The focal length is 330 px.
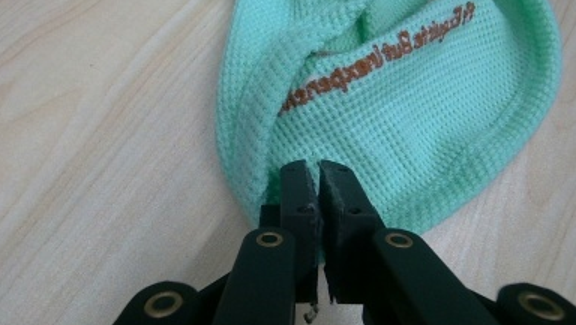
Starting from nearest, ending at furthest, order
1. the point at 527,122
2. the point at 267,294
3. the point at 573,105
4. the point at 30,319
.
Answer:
the point at 267,294 < the point at 30,319 < the point at 527,122 < the point at 573,105

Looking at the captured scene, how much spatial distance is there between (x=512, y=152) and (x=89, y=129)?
154 mm

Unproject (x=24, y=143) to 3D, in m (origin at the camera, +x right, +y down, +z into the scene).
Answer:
(-0.092, -0.007, 0.112)

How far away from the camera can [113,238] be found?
0.344 ft

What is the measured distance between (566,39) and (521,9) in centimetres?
3.4

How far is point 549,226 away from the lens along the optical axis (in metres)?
0.121

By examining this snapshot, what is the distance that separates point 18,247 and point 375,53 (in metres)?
0.129

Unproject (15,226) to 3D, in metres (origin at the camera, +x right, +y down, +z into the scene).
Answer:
(-0.088, 0.021, 0.103)

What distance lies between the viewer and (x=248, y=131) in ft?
0.317

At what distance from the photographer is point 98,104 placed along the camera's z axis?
0.119 metres

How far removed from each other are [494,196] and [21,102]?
17.8 centimetres

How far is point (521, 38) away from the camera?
13.6 centimetres

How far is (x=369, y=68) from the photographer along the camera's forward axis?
103mm

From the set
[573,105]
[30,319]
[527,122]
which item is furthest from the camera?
[573,105]

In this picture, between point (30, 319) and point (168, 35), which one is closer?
point (30, 319)

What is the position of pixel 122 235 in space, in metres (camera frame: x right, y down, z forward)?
(-0.054, 0.024, 0.106)

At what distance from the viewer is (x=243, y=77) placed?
0.351ft

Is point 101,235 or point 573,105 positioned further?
point 573,105

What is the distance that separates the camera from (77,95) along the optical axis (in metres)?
0.119

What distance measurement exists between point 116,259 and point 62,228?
2.1cm

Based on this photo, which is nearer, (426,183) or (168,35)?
(426,183)

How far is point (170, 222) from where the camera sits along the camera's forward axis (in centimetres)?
10.8

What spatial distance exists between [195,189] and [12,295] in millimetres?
63
